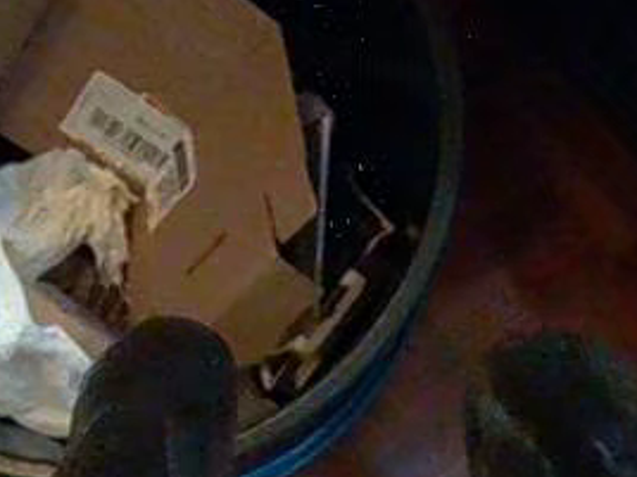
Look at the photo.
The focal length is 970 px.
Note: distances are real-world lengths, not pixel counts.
<question>What distance separates the point at 562,257 from the point at 231,112?</question>
<answer>Approx. 10.8 inches</answer>
<question>What distance separates the point at 585,411 from the point at 255,186?</question>
<answer>Approx. 14.5 inches</answer>
<question>What distance separates the point at 369,255 from the point at 53,226?</question>
<answer>Approx. 7.4 inches</answer>
<question>What's the camera depth reading for the point at 98,468?</question>
<answer>Approx. 2.7 inches</answer>
<question>In terms of distance to the camera, which is greater: the point at 562,257 or the point at 53,226?</question>
<answer>The point at 562,257</answer>
<question>Give me the depth of the point at 369,255.</question>
<answer>Approx. 17.0 inches</answer>
